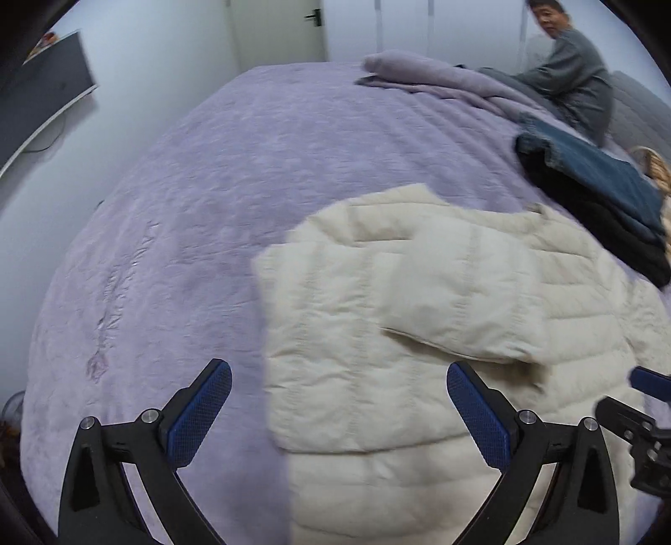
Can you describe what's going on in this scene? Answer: A cream quilted garment is laid out on a bed with a pale purple cover, and black gripper jaws with blue pads reach in from the bottom of the view. Some dark folded clothes lie on the right, and a person in grey is at the far right side of the bed. A dark wall-mounted screen is on the left, with a door and white cabinets at the back.
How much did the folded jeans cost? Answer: The photo doesn't show a price for the jeans, so I can't tell what they cost.
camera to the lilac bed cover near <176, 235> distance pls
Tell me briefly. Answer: Close to 0.291 meters.
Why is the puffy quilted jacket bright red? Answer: The quilted jacket isn't red; it's a cream or off-white colour.
